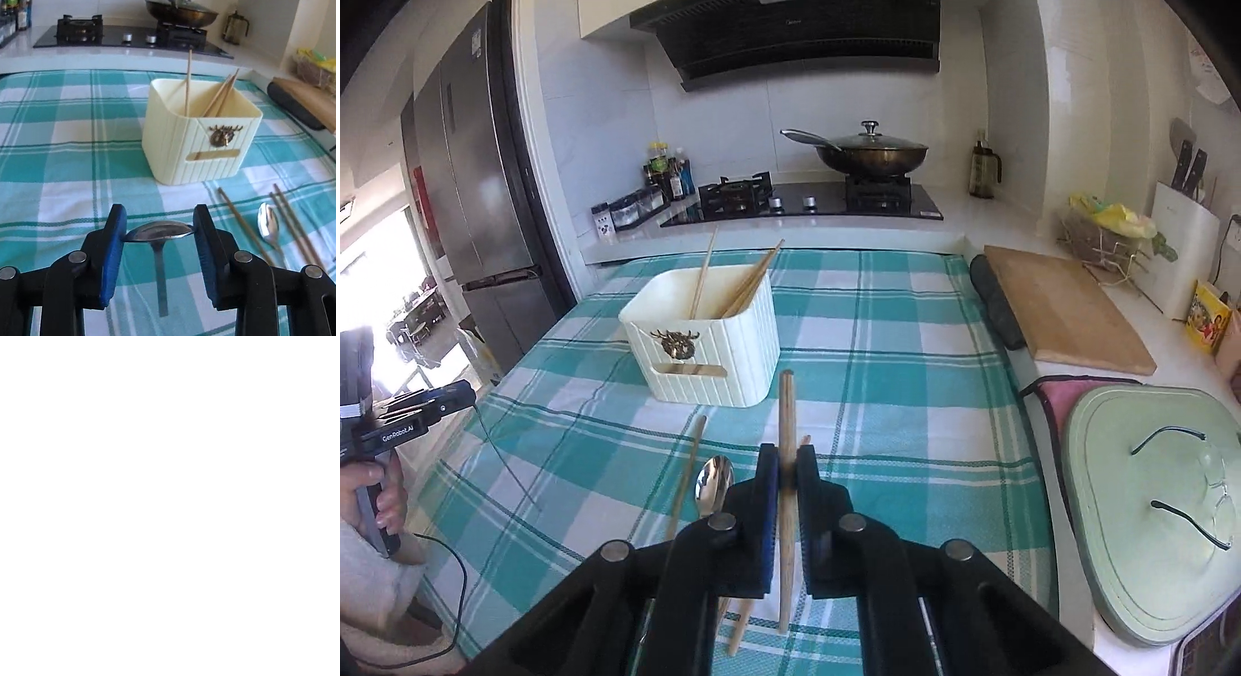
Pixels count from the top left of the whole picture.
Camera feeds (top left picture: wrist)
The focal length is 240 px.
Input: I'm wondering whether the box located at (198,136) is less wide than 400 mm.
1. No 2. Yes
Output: 2.
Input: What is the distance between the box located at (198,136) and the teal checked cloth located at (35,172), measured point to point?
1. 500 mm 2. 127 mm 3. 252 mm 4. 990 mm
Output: 3.
